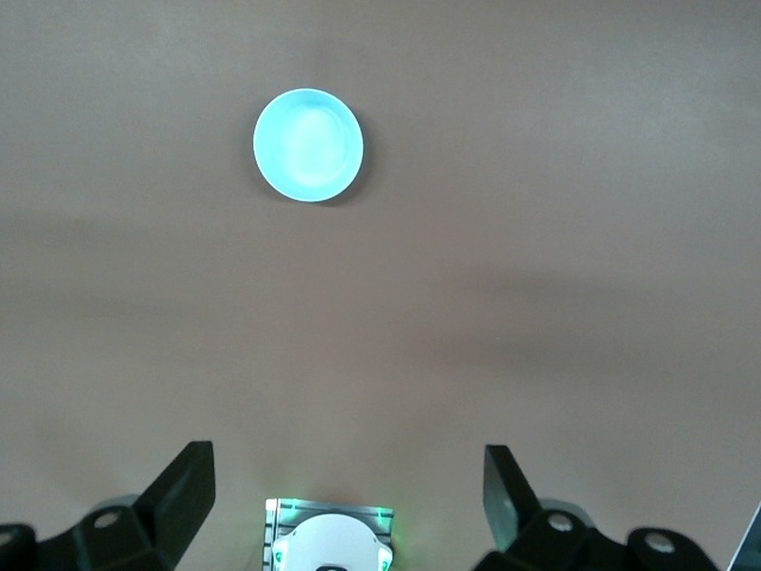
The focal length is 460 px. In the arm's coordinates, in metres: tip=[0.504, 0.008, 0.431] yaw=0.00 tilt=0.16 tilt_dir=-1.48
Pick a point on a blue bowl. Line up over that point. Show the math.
Blue bowl: at (307, 136)
Where the gripper would land: (365, 241)
Error right in the picture ≈ -0.065 m
Error up in the picture ≈ 0.126 m
Picture right, in the arm's axes = (cos(yaw), sin(yaw)) = (cos(0.00), sin(0.00)) = (1.000, 0.000)
Picture up, in the arm's axes = (-sin(yaw), cos(yaw)) = (0.000, 1.000)
Move = error right × picture right + error up × picture up = -0.065 × (1.000, 0.000) + 0.126 × (0.000, 1.000) = (-0.065, 0.126) m
Goal = tip + move = (0.504, 0.008) + (-0.065, 0.126) = (0.439, 0.134) m
Distance to move = √((-0.065)² + 0.126²) = 0.142 m
Lined up to begin with (within 0.02 m)? 0.142 ≥ 0.02, so no
